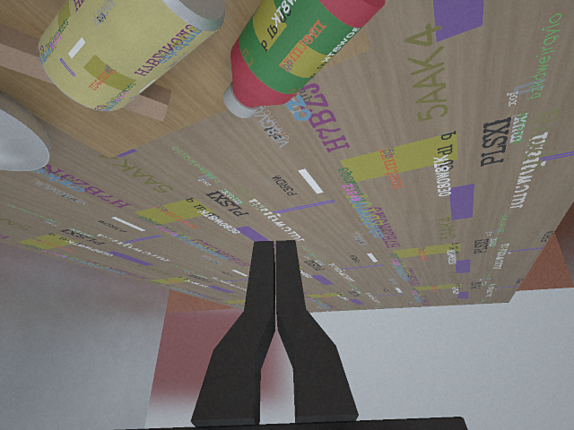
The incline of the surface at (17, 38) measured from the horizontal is 90°.
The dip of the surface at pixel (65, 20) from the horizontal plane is 64°.
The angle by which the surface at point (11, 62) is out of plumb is 90°.
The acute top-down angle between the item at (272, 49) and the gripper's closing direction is 54°.
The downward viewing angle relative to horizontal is 25°.
